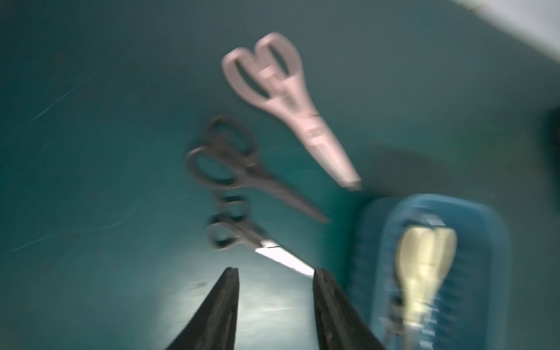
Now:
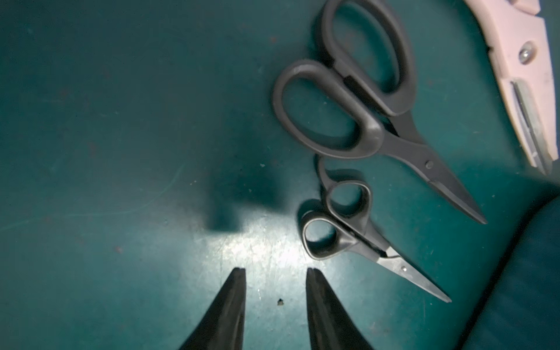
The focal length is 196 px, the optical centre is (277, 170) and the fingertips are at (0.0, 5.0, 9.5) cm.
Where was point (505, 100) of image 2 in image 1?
[310, 154]
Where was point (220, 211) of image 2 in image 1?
[162, 227]
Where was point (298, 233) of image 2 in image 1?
[207, 236]
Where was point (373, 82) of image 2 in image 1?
[239, 152]
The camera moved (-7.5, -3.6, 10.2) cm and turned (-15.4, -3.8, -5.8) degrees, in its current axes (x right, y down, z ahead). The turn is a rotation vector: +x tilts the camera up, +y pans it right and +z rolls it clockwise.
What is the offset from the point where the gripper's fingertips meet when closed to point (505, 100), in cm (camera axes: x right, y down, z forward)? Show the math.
Match in image 1: (310, 154)
Lens distortion: small
With the camera's turn undone = (310, 154) rotated by (15.4, 3.8, 5.8) degrees = (330, 102)
Disparity in x = 330 - 505 = -175 px
Pixels from centre = 330 - 277 = 53 px
Depth = (focal length × move right - pixels from centre × move ahead) / disparity = (196 × (-7.5) - 53 × 10.2) / (-175) = (-1470 - 540.6) / (-175) = -2010.6 / (-175) = 11.5 cm
Right of the camera ≈ 13.4 cm
Down from the camera ≈ -3.9 cm
Offset = (right, down, depth) - fingertips = (13.4, -3.9, 11.5) - (0.0, 5.0, 9.5) = (13.4, -8.9, 2.0) cm
Between the fingers? no
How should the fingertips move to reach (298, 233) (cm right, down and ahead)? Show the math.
Match in image 1: (207, 236)
Lens distortion: small
With the camera's turn undone = (207, 236) rotated by (15.4, 3.8, 5.8) degrees = (221, 174)
Disparity in x = 221 - 298 = -77 px
Pixels from centre = 221 - 277 = -56 px
Depth = (focal length × move right - pixels from centre × move ahead) / disparity = (196 × (-7.5) - (-56) × 10.2) / (-77) = (-1470 - (-571.2)) / (-77) = -898.8 / (-77) = 11.7 cm
Right of the camera ≈ 1.3 cm
Down from the camera ≈ 3.5 cm
Offset = (right, down, depth) - fingertips = (1.3, 3.5, 11.7) - (0.0, 5.0, 9.5) = (1.3, -1.5, 2.2) cm
Between the fingers? no
